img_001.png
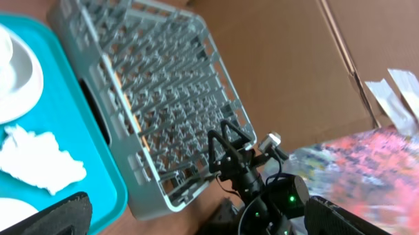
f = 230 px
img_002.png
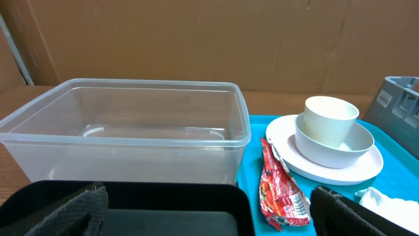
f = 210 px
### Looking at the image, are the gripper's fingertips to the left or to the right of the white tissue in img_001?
right

